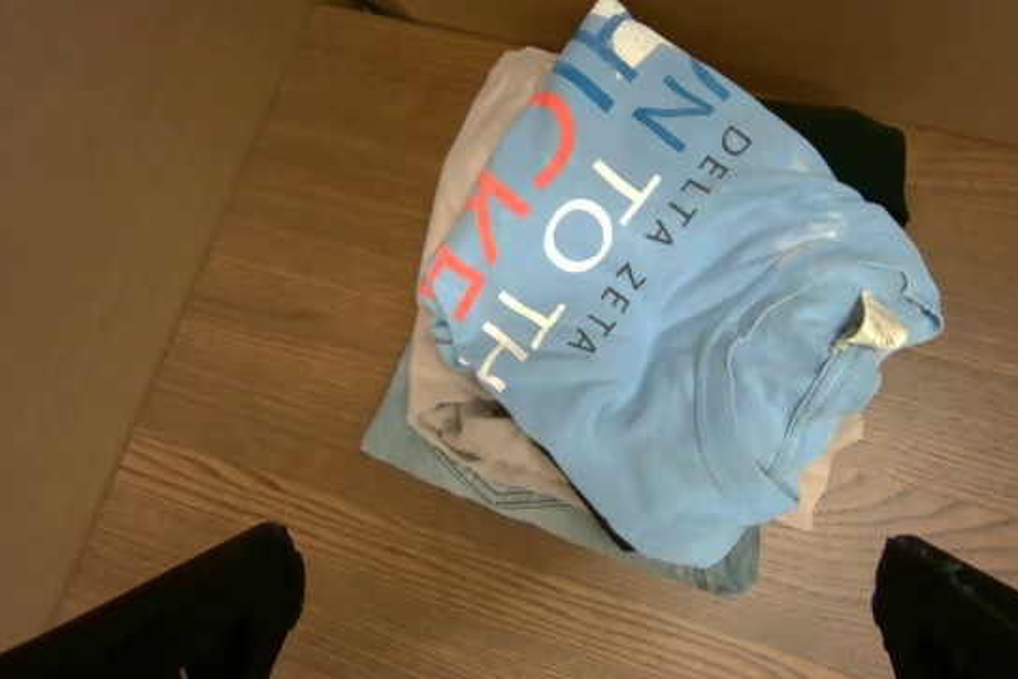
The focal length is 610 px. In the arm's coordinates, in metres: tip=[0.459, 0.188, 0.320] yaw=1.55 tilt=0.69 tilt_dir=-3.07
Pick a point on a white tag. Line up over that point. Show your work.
White tag: at (881, 332)
Where the gripper would land: (619, 505)
Offset right in the image ≈ 0.123 m
Offset up in the image ≈ 0.082 m
Image right, in the arm's axes = (cos(yaw), sin(yaw)) = (cos(1.55), sin(1.55)) = (0.021, 1.000)
Image up, in the arm's axes = (-sin(yaw), cos(yaw)) = (-1.000, 0.021)
Move = offset right × image right + offset up × image up = 0.123 × (0.021, 1.000) + 0.082 × (-1.000, 0.021) = (-0.079, 0.125) m
Goal = tip + move = (0.459, 0.188) + (-0.079, 0.125) = (0.380, 0.313) m
Distance to move = √((-0.079)² + 0.125²) = 0.148 m
Lined up before the move (within 0.02 m)? 0.148 ≥ 0.02, so no
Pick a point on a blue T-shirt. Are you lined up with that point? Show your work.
Blue T-shirt: at (675, 293)
Where the gripper would land: (619, 505)
Offset right in the image ≈ 0.030 m
Offset up in the image ≈ 0.108 m
Image right, in the arm's axes = (cos(yaw), sin(yaw)) = (cos(1.55), sin(1.55)) = (0.021, 1.000)
Image up, in the arm's axes = (-sin(yaw), cos(yaw)) = (-1.000, 0.021)
Move = offset right × image right + offset up × image up = 0.030 × (0.021, 1.000) + 0.108 × (-1.000, 0.021) = (-0.107, 0.032) m
Goal = tip + move = (0.459, 0.188) + (-0.107, 0.032) = (0.352, 0.220) m
Distance to move = √((-0.107)² + 0.032²) = 0.112 m
Lined up (within 0.02 m)? 0.112 ≥ 0.02, so no
